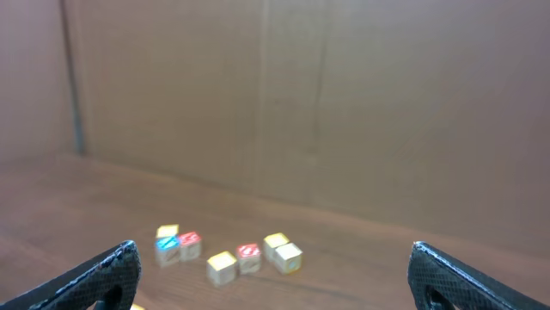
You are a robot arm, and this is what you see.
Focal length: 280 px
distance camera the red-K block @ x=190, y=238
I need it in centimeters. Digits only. 45.6
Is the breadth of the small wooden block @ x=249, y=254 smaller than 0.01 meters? No
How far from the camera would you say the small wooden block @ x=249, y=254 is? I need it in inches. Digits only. 16.7
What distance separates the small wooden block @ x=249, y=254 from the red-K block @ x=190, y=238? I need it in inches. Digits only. 4.2
